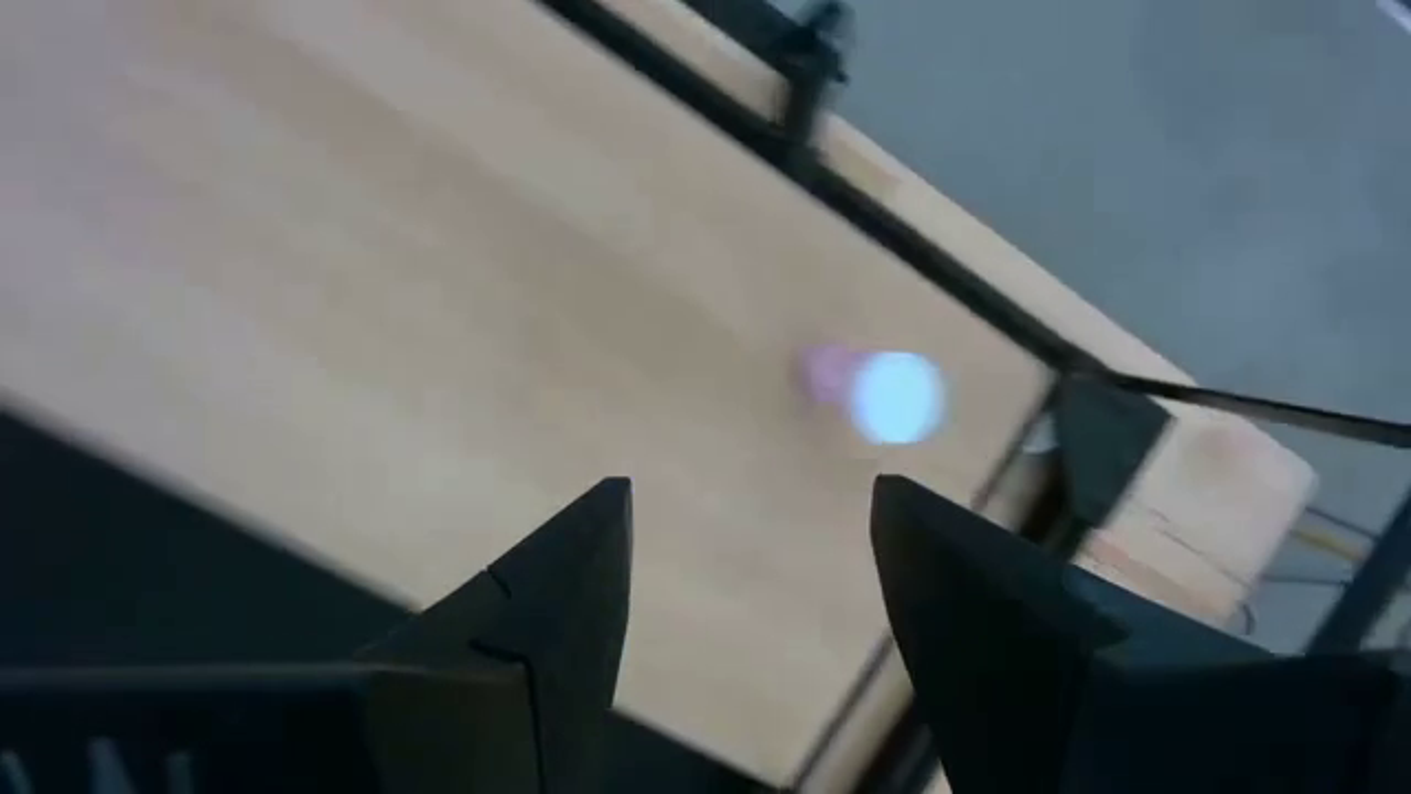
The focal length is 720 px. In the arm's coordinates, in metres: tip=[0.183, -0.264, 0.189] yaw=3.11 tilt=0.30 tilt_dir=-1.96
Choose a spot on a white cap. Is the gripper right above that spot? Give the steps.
White cap: pixel (898, 387)
Where the gripper would land: (686, 415)
Error right in the image ≈ 0.056 m
Error up in the image ≈ 0.014 m
Image right, in the arm's axes = (cos(yaw), sin(yaw)) = (cos(3.11), sin(3.11)) = (-1.000, 0.032)
Image up, in the arm's axes = (-sin(yaw), cos(yaw)) = (-0.032, -1.000)
Move = error right × image right + error up × image up = 0.056 × (-1.000, 0.032) + 0.014 × (-0.032, -1.000) = (-0.056, -0.012) m
Goal = tip + move = (0.183, -0.264) + (-0.056, -0.012) = (0.127, -0.276) m
Distance to move = √((-0.056)² + (-0.012)²) = 0.057 m
Lined up (within 0.02 m)? 0.057 ≥ 0.02, so no
